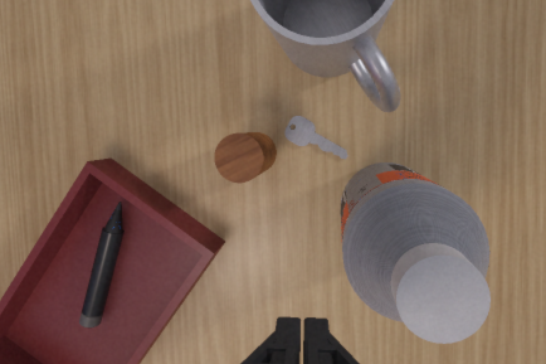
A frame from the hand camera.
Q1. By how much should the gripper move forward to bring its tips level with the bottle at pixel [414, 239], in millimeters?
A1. 26 mm in the pointing direction.

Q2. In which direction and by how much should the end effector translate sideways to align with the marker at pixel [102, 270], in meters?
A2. For the marker at pixel [102, 270]: 0.146 m to the left.

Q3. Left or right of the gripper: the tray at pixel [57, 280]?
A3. Left, as far as I can tell.

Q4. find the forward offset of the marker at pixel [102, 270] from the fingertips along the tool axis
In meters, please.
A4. 0.152 m ahead.

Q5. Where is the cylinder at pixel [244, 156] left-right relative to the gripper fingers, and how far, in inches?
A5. Approximately 1.4 in to the left.

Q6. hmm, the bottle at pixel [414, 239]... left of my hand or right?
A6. My answer: right.

